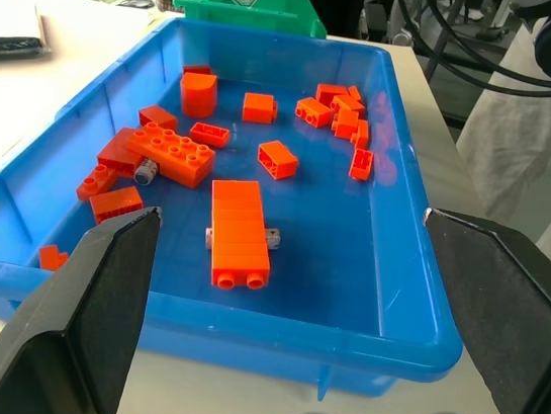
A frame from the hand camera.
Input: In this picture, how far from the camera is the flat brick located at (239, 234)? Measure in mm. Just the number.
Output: 221
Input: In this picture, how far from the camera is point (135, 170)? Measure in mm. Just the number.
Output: 281
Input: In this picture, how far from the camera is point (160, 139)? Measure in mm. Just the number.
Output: 290
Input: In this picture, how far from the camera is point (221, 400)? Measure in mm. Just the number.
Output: 187
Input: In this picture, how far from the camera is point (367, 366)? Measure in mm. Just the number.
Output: 150
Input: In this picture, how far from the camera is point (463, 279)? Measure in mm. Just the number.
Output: 88
